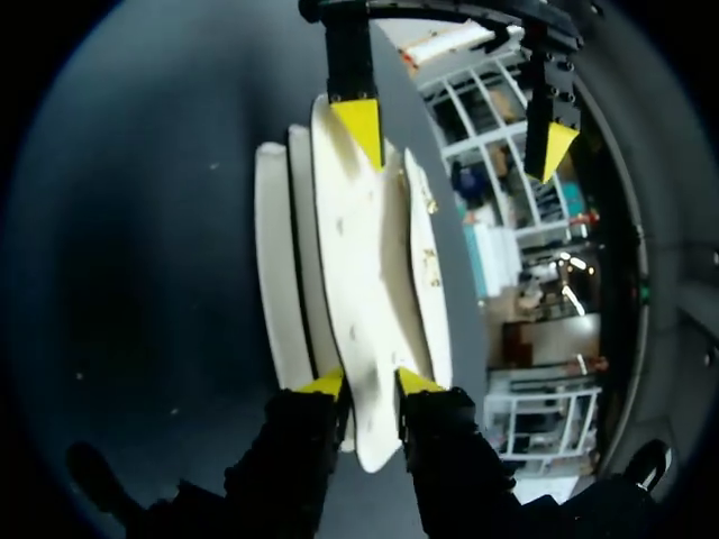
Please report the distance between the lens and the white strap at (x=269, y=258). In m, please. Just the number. 0.129
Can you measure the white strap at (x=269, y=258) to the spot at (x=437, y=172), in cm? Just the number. 38.7
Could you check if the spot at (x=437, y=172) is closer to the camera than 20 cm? Nope
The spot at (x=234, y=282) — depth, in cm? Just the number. 11.4
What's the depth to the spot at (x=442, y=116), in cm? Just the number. 283.1
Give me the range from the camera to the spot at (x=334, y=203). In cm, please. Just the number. 10.5
